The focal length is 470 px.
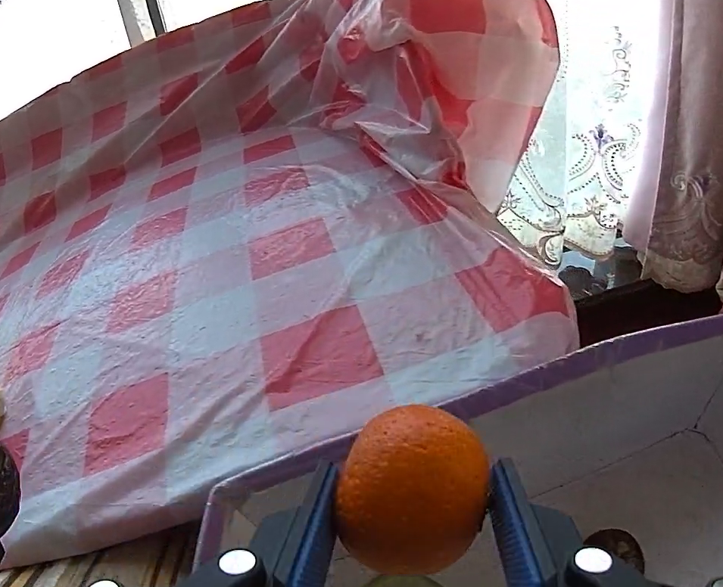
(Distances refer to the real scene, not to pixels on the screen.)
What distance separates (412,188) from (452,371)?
18.2 centimetres

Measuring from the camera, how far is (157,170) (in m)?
0.548

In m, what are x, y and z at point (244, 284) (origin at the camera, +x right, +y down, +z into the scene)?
(-0.075, -0.007, 0.295)

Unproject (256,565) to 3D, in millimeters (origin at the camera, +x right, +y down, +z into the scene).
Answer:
(-20, 48, 72)

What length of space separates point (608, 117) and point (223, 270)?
926mm

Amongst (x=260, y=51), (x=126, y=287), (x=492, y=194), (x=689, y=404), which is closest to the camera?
(x=689, y=404)

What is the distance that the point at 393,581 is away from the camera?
0.651 feet

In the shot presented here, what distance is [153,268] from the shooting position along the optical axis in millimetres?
343

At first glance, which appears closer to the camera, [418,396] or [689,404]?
[418,396]

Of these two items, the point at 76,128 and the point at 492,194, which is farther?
the point at 76,128

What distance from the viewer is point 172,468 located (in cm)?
19.6

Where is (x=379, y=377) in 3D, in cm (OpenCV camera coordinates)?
(0.8, 3.8, 21.3)

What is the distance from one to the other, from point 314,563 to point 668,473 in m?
0.270

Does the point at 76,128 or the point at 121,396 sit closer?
the point at 121,396

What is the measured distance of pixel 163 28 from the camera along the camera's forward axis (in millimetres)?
630

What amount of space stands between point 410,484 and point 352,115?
40.3cm

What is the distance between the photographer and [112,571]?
17.2 centimetres

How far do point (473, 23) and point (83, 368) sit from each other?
368 millimetres

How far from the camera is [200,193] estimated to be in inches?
17.26

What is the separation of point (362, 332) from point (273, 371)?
49 millimetres

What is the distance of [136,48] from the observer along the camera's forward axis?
22.23 inches

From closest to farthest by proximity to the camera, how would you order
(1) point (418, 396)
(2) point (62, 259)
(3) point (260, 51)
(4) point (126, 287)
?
(1) point (418, 396)
(4) point (126, 287)
(2) point (62, 259)
(3) point (260, 51)

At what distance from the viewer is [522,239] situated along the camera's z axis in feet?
3.551
